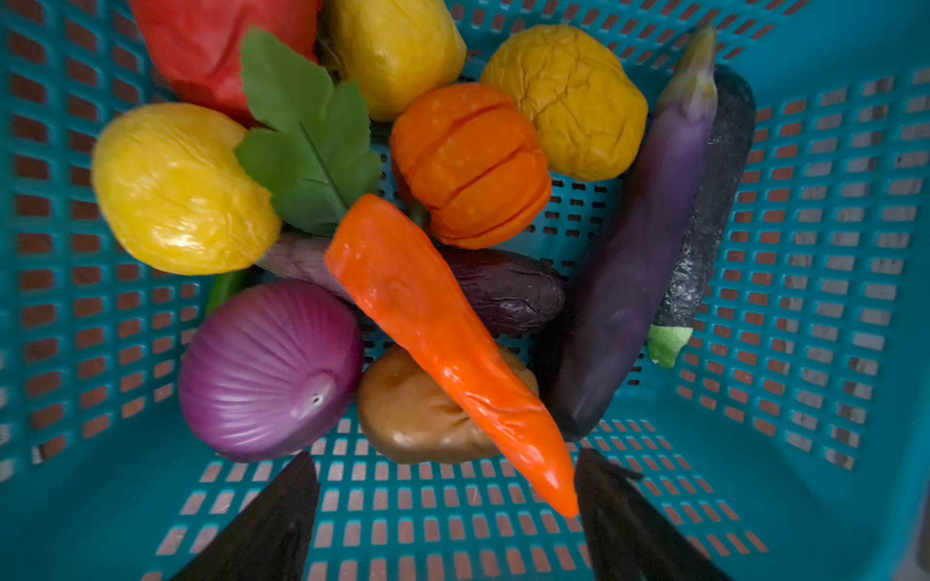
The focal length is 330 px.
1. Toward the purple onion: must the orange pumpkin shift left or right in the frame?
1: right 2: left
2: left
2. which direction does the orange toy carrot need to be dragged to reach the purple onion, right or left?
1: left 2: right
1: left
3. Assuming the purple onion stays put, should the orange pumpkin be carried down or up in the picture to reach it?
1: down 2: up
1: down
